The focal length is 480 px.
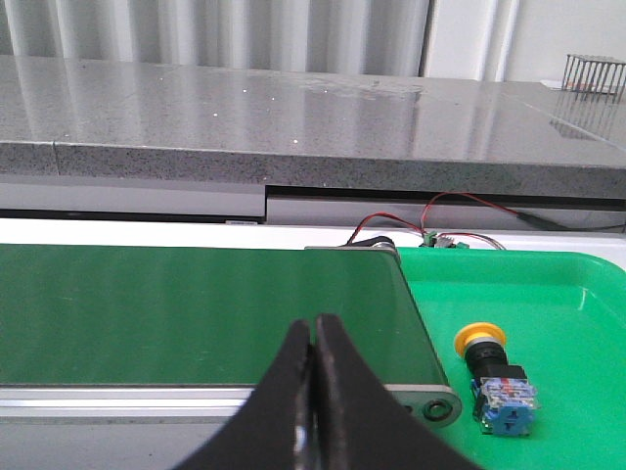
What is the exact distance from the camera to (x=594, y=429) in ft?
1.069

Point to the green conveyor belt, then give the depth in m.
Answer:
[197,305], 0.318 m

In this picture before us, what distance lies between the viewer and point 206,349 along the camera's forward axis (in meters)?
0.282

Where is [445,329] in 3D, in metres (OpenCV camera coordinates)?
(0.117, 0.091, 0.416)

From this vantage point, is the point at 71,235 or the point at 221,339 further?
the point at 71,235

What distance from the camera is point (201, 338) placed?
289 mm

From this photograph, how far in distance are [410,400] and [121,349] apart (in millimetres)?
164

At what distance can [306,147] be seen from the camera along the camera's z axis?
551mm

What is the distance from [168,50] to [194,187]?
25.90 inches

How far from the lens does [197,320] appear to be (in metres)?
0.304

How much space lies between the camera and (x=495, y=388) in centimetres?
31.6

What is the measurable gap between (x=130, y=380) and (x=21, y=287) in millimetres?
126

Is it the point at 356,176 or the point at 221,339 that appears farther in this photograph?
the point at 356,176

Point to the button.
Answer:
(494, 376)

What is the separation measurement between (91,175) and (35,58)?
2.236ft

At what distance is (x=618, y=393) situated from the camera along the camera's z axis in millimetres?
356

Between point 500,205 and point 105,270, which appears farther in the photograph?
point 500,205

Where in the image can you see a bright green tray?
(567, 295)

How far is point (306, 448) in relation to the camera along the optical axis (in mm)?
67

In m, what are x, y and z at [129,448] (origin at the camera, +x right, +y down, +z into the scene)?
(-0.101, 0.126, 0.273)
